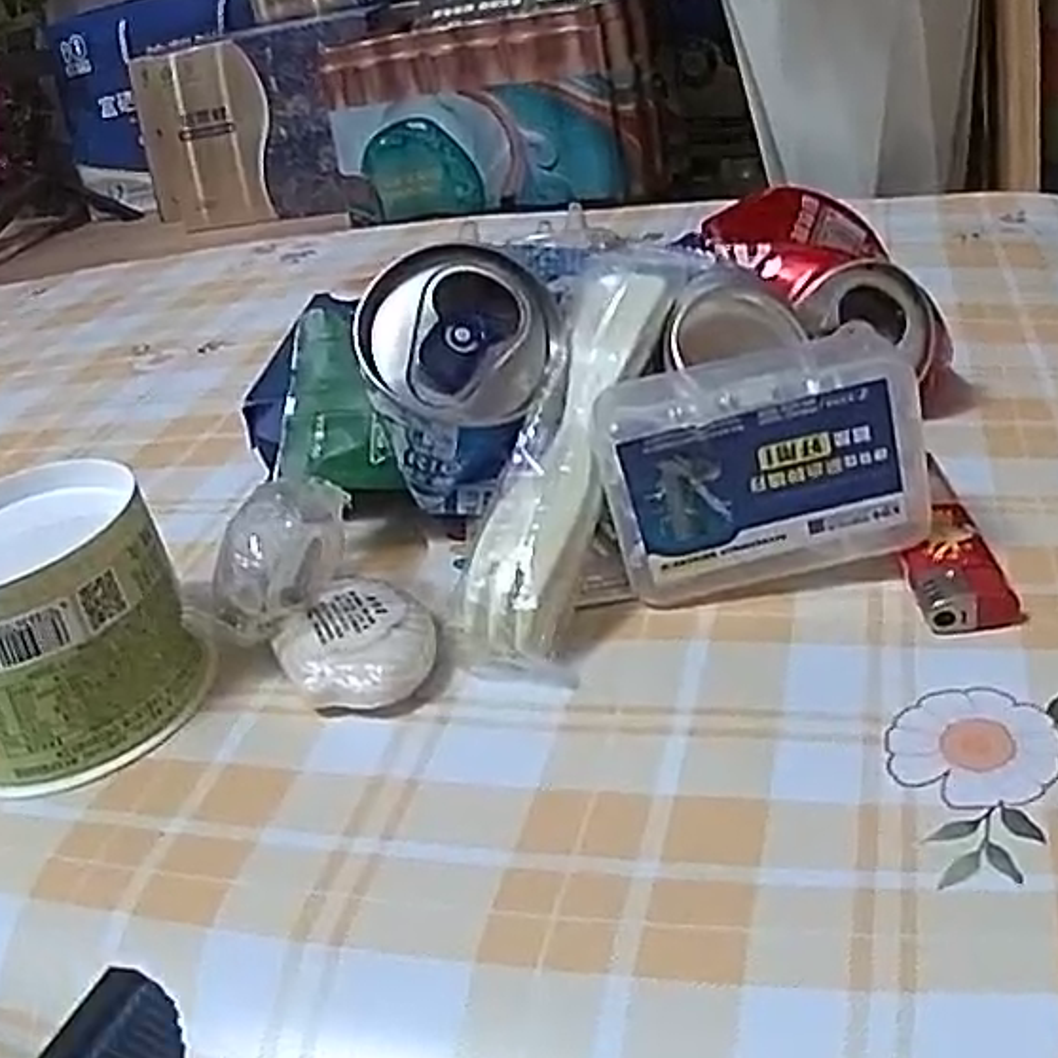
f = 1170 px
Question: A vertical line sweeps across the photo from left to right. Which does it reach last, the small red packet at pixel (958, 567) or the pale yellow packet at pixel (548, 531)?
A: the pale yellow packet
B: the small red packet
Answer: B: the small red packet

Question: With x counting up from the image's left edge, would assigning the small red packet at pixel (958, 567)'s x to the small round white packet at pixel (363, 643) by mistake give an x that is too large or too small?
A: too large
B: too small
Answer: A: too large

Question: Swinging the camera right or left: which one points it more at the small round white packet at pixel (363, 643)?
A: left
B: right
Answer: A: left

